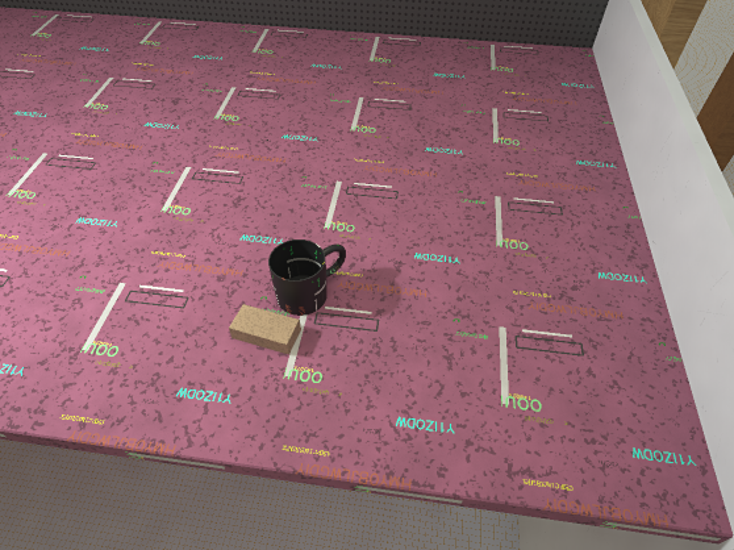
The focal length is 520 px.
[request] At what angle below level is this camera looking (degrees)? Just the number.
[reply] 49
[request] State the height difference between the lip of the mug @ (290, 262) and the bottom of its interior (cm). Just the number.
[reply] 6.8
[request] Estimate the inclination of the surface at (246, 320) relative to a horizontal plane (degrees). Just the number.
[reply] 0
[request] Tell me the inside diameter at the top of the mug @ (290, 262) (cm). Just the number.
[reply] 6.7
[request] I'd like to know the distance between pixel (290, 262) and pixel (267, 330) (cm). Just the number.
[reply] 10.6
